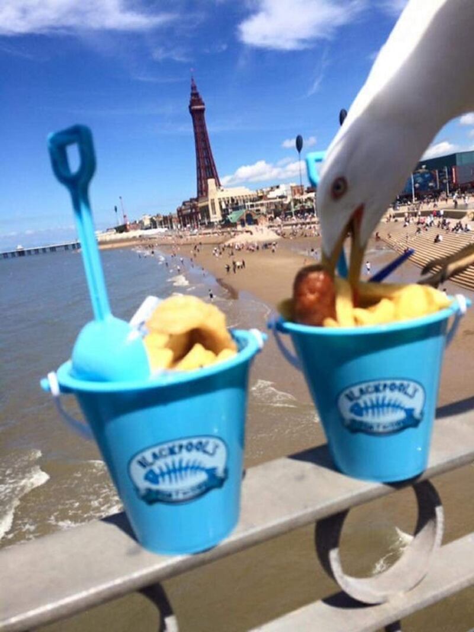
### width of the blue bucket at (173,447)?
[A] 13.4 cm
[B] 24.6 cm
[A]

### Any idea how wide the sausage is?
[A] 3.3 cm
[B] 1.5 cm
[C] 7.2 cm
[A]

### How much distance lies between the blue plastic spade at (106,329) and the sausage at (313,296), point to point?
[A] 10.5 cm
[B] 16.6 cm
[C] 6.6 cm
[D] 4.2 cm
[B]

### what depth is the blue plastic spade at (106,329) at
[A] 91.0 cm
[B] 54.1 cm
[B]

